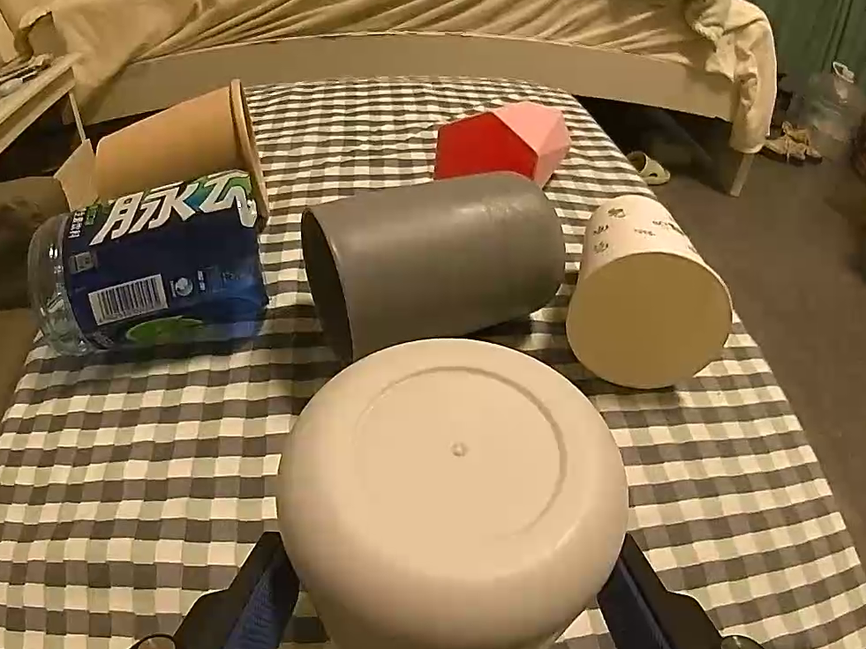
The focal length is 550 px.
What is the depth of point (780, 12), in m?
2.03
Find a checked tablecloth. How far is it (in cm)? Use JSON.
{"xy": [131, 453], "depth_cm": 19.9}
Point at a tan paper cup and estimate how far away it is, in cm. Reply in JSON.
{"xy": [176, 140], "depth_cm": 23.1}
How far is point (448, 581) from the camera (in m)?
0.08
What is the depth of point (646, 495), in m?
0.20
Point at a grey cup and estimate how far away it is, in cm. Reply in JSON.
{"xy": [436, 268], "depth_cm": 19.8}
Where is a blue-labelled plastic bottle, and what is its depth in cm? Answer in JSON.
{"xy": [154, 272], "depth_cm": 19.9}
